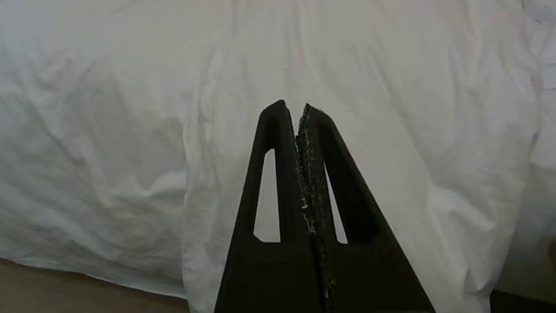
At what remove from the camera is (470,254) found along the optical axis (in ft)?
1.347

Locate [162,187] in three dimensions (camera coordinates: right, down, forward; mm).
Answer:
(-150, 40, 534)

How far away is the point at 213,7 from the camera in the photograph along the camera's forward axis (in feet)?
1.945

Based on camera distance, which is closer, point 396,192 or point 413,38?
point 396,192

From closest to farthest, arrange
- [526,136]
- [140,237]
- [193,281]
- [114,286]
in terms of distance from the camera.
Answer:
[526,136] < [193,281] < [140,237] < [114,286]

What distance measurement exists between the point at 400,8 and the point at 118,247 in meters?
0.515

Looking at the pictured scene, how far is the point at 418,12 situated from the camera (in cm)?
47.1

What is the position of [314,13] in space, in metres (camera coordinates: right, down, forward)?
(0.045, -0.176, 0.498)

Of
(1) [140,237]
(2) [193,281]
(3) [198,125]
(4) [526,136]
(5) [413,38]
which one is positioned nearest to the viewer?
(4) [526,136]

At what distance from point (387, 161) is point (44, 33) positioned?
50.8 centimetres

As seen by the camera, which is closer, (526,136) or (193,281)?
(526,136)

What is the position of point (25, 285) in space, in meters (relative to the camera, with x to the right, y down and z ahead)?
(-0.569, 0.289, 0.921)

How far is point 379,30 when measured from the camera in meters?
0.457

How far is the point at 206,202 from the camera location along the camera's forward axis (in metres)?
0.504

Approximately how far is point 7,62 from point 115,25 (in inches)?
6.54

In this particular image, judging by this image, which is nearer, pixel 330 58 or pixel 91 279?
pixel 330 58

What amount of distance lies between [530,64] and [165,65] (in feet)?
1.361

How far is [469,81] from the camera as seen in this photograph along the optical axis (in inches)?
16.05

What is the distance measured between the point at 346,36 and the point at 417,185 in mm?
184

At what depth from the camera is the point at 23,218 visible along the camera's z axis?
660mm

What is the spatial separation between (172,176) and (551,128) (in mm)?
436

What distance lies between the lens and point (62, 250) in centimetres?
68.1

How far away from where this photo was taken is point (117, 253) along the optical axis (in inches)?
24.82
